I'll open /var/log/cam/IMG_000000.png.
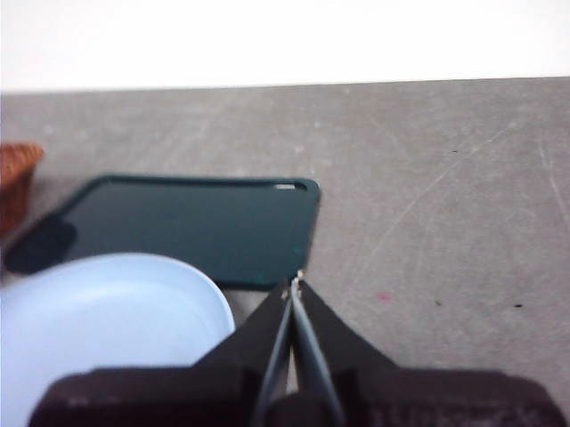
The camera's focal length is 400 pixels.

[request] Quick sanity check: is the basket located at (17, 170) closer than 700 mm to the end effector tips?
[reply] yep
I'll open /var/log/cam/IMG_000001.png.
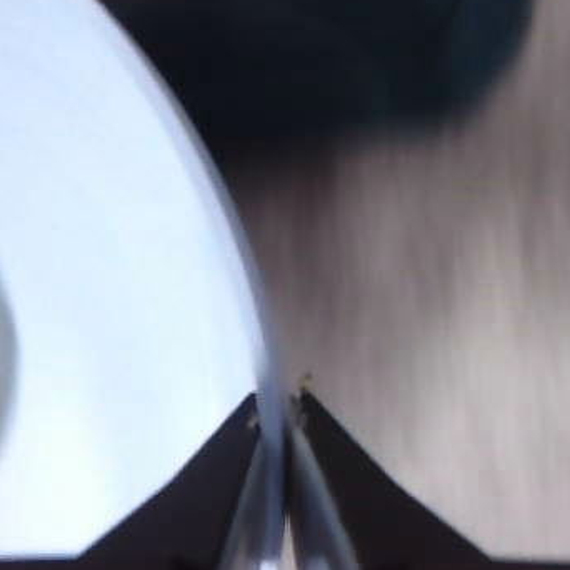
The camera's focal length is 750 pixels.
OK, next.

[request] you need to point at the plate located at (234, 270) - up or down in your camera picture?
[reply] up
